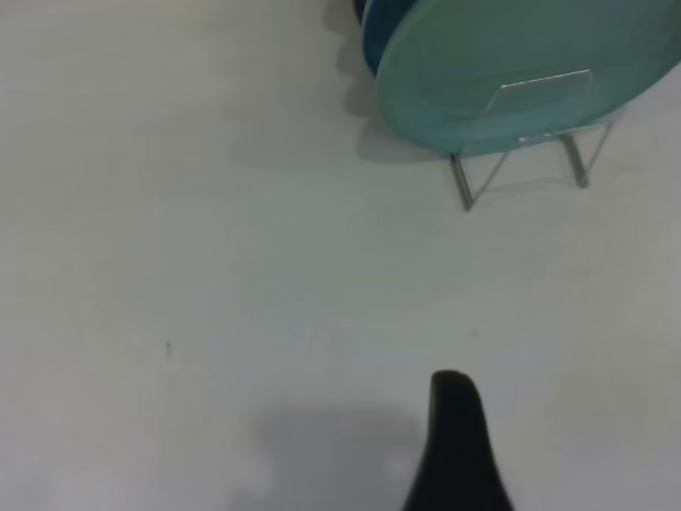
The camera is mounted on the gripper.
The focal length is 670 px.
Measured from the camera, the spot at pixel x=171, y=97 is 533 mm away.
From the viewpoint of this photo, the spot at pixel x=133, y=305 is 490 mm away.
The picture puts the spot at pixel x=2, y=192 at a depth of 518 mm.
The depth of the spot at pixel x=299, y=124 is 521 mm.
Looking through the camera, the spot at pixel x=197, y=389 is about 472 mm away.
The distance from the camera to the spot at pixel x=642, y=250 is 482 mm.
The range from the camera to the spot at pixel x=579, y=332 is 469 mm.
